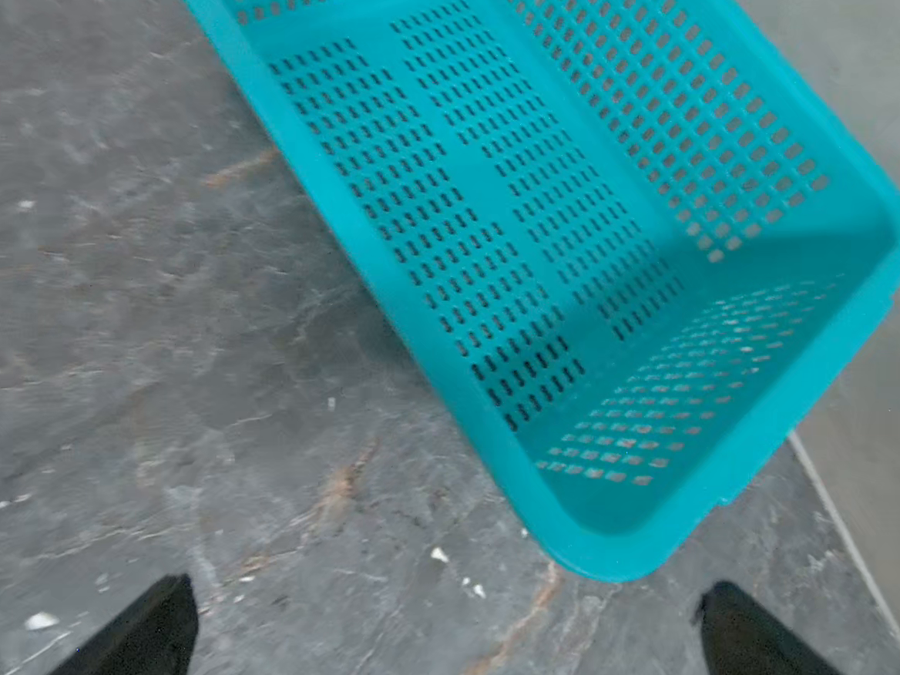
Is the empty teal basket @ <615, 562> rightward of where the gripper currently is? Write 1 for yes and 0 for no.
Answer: 1
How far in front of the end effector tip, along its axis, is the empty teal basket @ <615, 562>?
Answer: 4.9 cm
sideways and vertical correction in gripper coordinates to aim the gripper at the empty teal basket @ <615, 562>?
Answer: right: 5.2 cm, down: 5.2 cm
